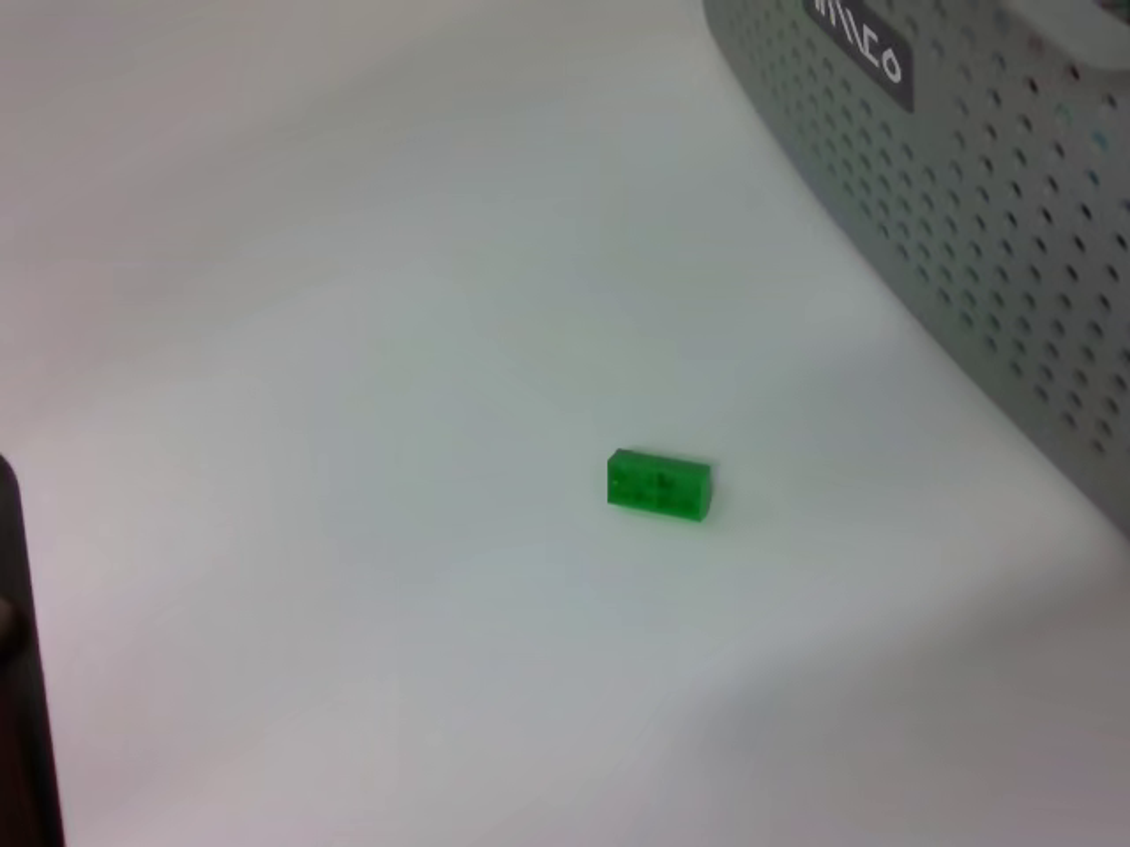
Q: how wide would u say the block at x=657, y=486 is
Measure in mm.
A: 18 mm.
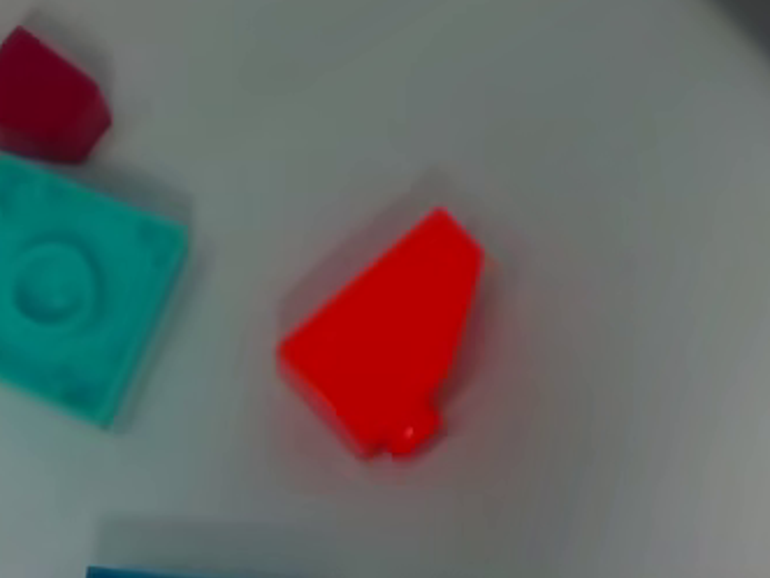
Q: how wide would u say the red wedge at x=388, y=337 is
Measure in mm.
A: 20 mm.
